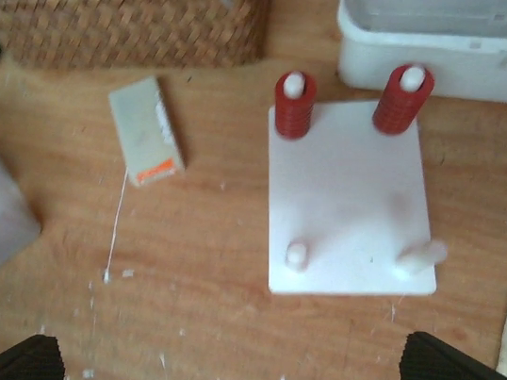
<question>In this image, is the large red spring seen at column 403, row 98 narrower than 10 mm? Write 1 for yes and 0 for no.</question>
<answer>0</answer>
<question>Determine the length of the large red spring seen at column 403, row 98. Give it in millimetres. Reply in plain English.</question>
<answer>Lengthwise, the large red spring seen at column 403, row 98 comes in at around 56 mm.</answer>
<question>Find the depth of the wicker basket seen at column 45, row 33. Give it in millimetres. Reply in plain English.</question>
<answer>The distance from the camera to the wicker basket seen at column 45, row 33 comes out to 328 mm.</answer>
